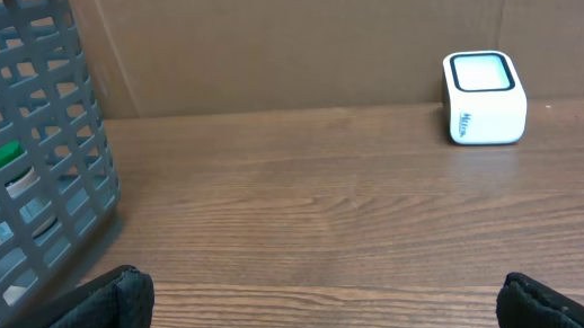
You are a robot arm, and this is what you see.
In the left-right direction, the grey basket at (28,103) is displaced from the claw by 216 millimetres to the left.
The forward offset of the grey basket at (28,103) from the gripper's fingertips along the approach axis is 187 millimetres.
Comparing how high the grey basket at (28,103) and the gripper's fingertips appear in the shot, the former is higher.
